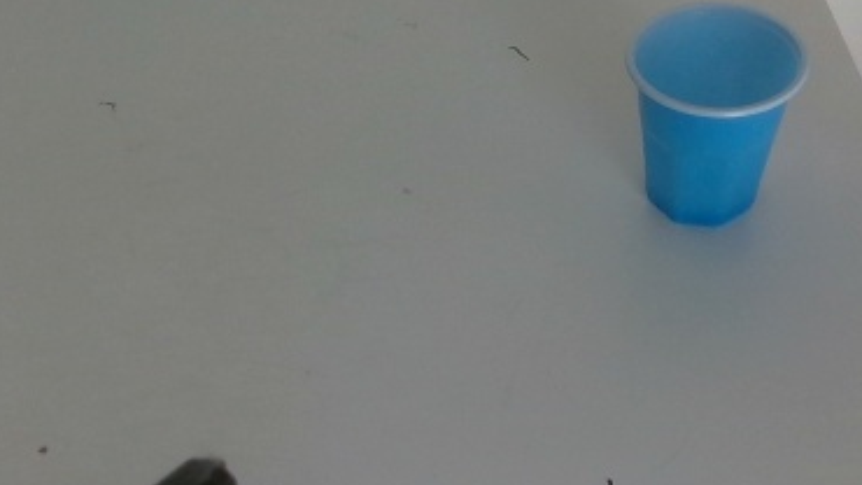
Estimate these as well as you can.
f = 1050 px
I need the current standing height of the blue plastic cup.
Approx. 8.0 cm
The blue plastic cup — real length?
Approx. 9.3 cm
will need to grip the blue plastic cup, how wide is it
Approx. 6.0 cm
